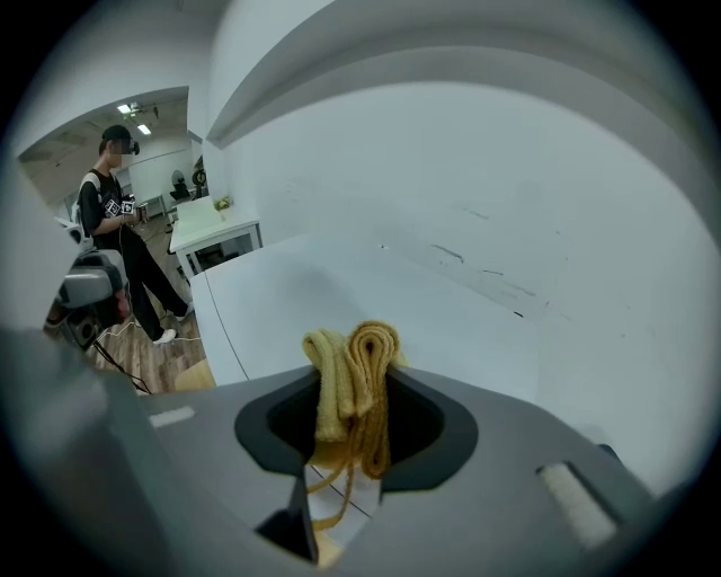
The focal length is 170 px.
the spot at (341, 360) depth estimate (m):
0.08
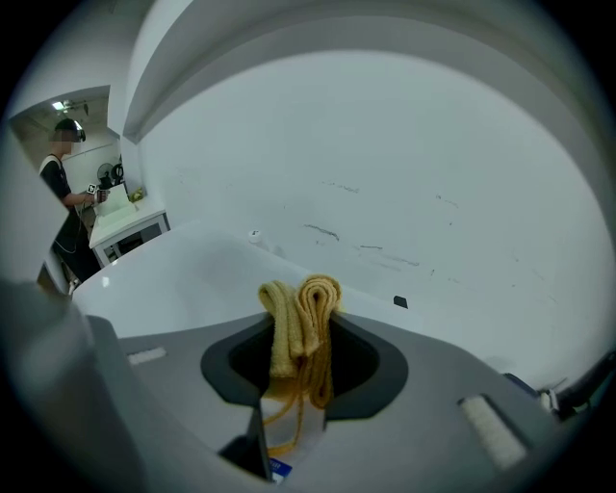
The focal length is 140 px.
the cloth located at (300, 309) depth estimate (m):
0.08
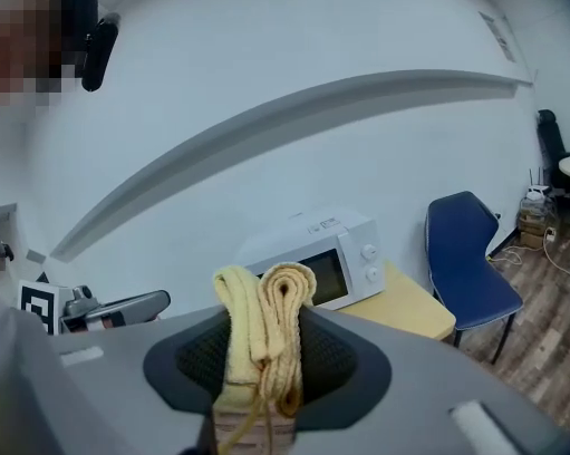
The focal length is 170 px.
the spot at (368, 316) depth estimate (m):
0.43
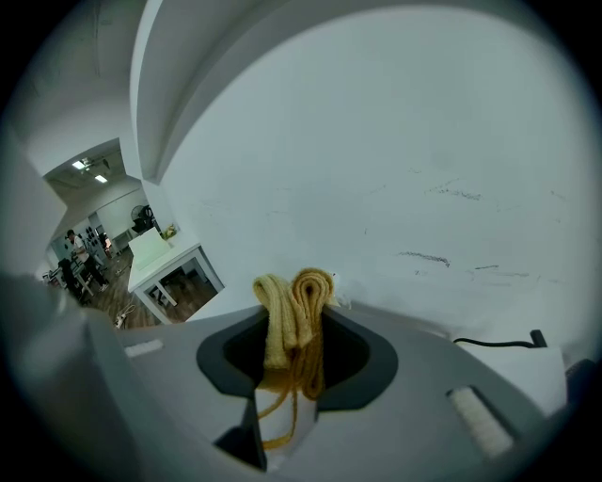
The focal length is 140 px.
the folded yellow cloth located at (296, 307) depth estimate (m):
0.09
